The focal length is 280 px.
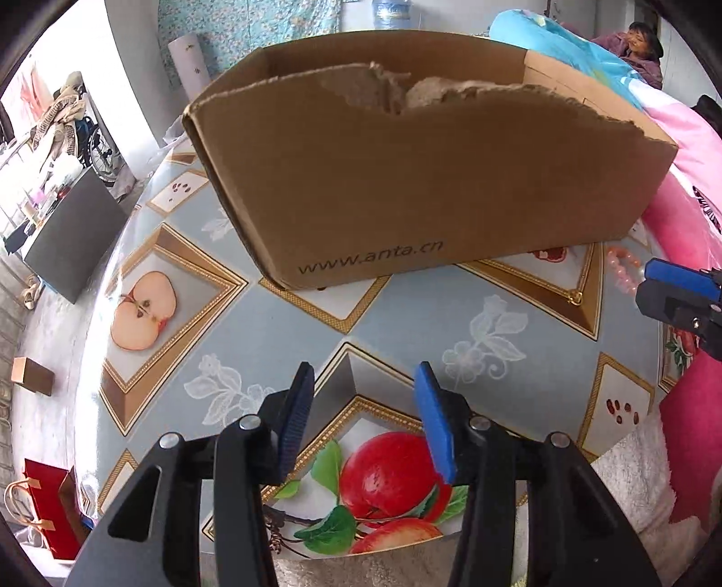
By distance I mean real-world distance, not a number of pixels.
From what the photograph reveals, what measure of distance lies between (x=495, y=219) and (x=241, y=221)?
0.418 feet

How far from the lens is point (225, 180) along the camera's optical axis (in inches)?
3.59

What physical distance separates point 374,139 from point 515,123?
0.192ft

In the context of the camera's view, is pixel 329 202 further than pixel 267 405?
Yes

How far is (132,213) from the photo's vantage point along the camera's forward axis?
238 mm

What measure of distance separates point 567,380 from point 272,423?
0.505 ft

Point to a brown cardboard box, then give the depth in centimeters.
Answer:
[429, 180], 10.8 centimeters

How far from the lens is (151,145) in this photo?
1.159 metres

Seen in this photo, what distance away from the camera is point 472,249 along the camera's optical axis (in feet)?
0.514

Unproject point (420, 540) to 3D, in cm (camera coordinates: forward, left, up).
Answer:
(9.0, -2.8, -11.5)

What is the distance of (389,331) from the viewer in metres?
0.149

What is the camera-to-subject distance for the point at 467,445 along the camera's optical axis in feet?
0.225

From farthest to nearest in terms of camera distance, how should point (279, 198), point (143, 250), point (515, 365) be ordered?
point (143, 250), point (515, 365), point (279, 198)

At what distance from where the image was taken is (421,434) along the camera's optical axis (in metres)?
0.119

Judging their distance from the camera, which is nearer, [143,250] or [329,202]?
[329,202]

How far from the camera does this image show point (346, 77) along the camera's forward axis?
0.066m

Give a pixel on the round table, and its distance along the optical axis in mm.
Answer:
(148, 361), 142 mm

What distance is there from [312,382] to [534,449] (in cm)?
8.9

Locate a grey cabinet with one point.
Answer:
(71, 235)

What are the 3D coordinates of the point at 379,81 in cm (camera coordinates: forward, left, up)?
(6.8, -0.6, 6.6)
